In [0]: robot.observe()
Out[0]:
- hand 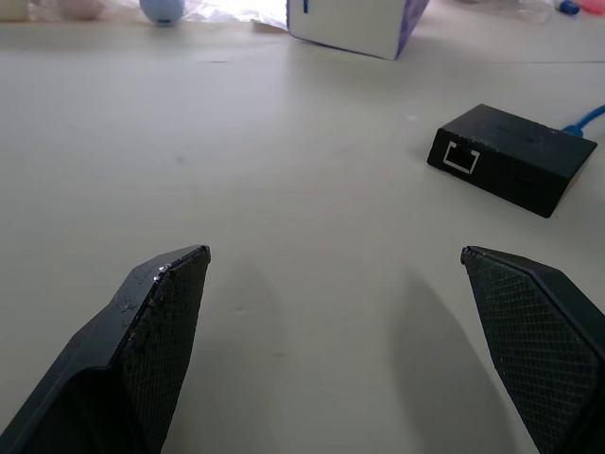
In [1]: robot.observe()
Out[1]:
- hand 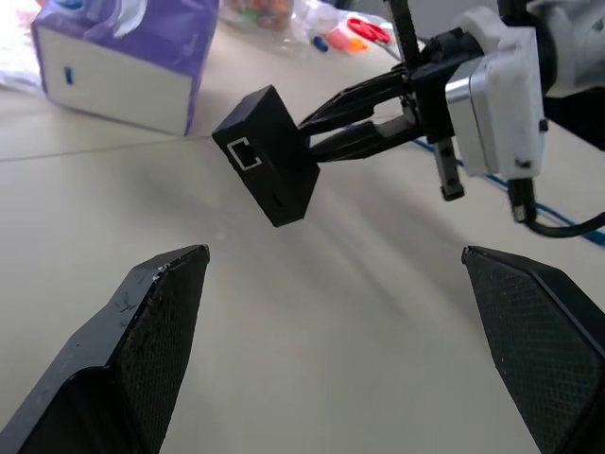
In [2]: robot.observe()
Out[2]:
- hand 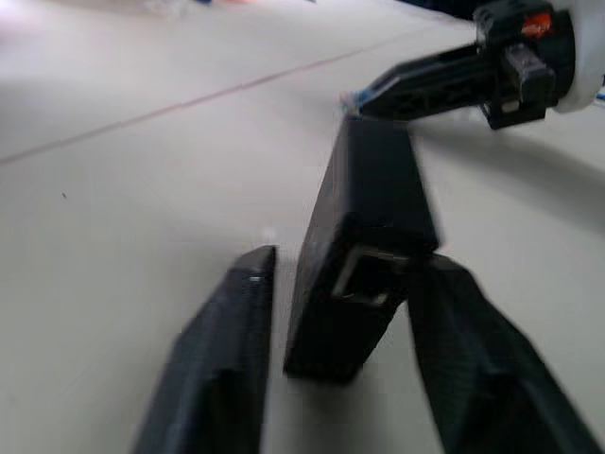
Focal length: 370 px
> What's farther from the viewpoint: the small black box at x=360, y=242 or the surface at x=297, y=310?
the surface at x=297, y=310
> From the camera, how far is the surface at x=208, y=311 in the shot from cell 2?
0.071 m
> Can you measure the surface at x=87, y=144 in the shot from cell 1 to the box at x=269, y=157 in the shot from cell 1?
0.115 m
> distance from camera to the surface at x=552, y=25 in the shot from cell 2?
0.169 m
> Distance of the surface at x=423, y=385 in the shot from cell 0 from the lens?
0.095 m
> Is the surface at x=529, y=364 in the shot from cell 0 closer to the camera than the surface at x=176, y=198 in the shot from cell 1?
yes
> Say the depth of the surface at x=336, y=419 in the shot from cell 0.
0.088 m
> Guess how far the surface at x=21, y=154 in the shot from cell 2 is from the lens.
0.157 m
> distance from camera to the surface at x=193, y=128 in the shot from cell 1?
0.254 m
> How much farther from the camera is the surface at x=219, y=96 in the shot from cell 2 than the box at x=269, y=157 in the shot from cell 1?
0.052 m
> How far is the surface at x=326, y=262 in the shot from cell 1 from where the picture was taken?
0.208 m
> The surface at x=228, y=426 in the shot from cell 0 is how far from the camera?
0.083 m
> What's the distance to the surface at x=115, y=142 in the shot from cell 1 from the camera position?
0.220 m
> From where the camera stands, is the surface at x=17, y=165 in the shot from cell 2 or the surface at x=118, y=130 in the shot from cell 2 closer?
the surface at x=17, y=165 in the shot from cell 2
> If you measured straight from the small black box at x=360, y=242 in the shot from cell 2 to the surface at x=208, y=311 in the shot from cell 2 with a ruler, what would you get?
0.032 m
